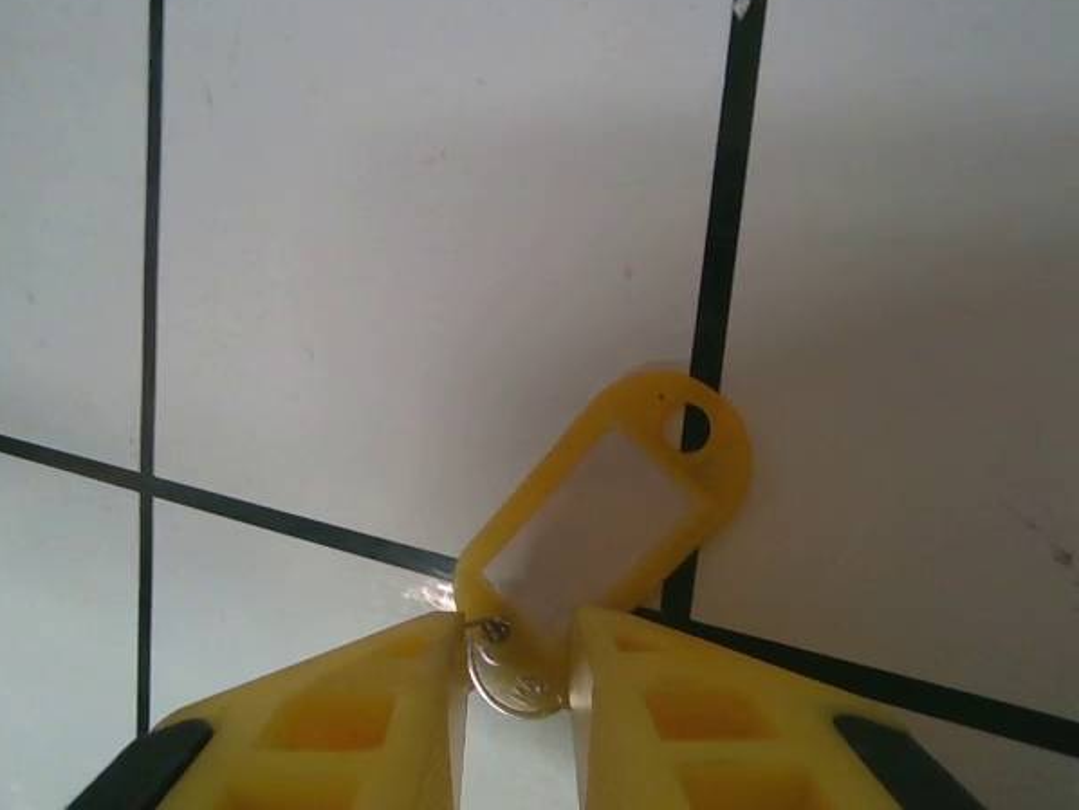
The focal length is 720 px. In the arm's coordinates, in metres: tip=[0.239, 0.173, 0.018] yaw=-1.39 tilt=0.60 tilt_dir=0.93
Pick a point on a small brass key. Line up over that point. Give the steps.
Small brass key: pixel (511, 684)
Spot straight below the gripper: (540, 627)
Error right in the picture ≈ -0.005 m
Error up in the picture ≈ -0.010 m
Picture right, in the arm's axes = (cos(yaw), sin(yaw)) = (cos(-1.39), sin(-1.39)) = (0.180, -0.984)
Picture up, in the arm's axes = (-sin(yaw), cos(yaw)) = (0.984, 0.180)
Move = error right · picture right + error up · picture up = -0.005 · (0.180, -0.984) + (-0.010) · (0.984, 0.180) = (-0.011, 0.003) m
Target = tip + move = (0.239, 0.173) + (-0.011, 0.003) = (0.228, 0.176) m
Distance to move = √((-0.011)² + 0.003²) = 0.011 m
Lined up already (within 0.02 m)? 0.011 < 0.02, so yes
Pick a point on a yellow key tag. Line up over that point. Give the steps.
Yellow key tag: pixel (610, 511)
Spot straight below the gripper: (540, 627)
Error right in the picture ≈ 0.011 m
Error up in the picture ≈ 0.016 m
Picture right, in the arm's axes = (cos(yaw), sin(yaw)) = (cos(-1.39), sin(-1.39)) = (0.180, -0.984)
Picture up, in the arm's axes = (-sin(yaw), cos(yaw)) = (0.984, 0.180)
Move = error right · picture right + error up · picture up = 0.011 · (0.180, -0.984) + 0.016 · (0.984, 0.180) = (0.018, -0.008) m
Target = tip + move = (0.239, 0.173) + (0.018, -0.008) = (0.257, 0.165) m
Distance to move = √(0.018² + (-0.008)²) = 0.01970 m
Lined up already (within 0.02 m)? 0.01970 < 0.02, so yes
